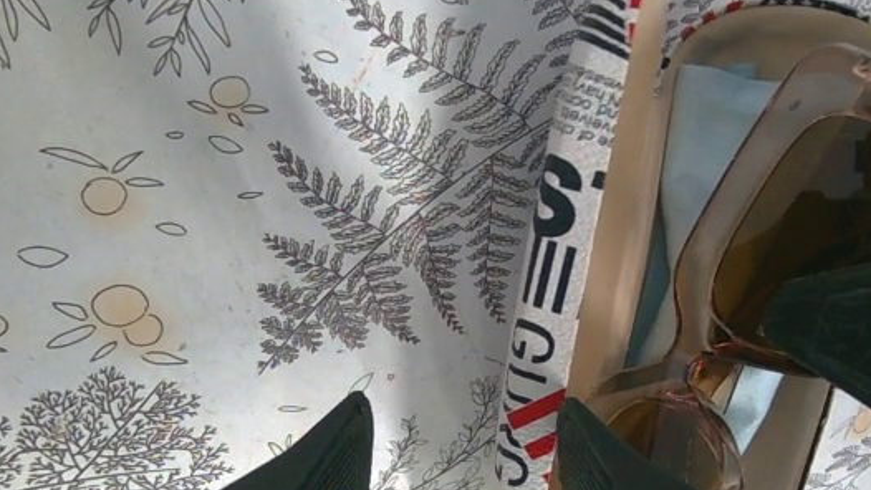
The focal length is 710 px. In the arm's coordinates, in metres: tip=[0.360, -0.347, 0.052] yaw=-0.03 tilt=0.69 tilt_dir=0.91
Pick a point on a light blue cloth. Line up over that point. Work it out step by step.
Light blue cloth: at (719, 95)
Spot straight below the gripper: (396, 340)
Offset right in the picture ≈ 0.072 m
Offset up in the picture ≈ 0.062 m
Picture right, in the arm's axes = (cos(yaw), sin(yaw)) = (cos(-0.03), sin(-0.03)) = (1.000, -0.030)
Picture up, in the arm's axes = (-sin(yaw), cos(yaw)) = (0.030, 1.000)
Move = offset right · picture right + offset up · picture up = 0.072 · (1.000, -0.030) + 0.062 · (0.030, 1.000) = (0.074, 0.060) m
New position = tip + move = (0.360, -0.347) + (0.074, 0.060) = (0.434, -0.287) m
Distance to move = √(0.074² + 0.060²) = 0.095 m
Already lined up (within 0.02 m)? 0.095 ≥ 0.02, so no
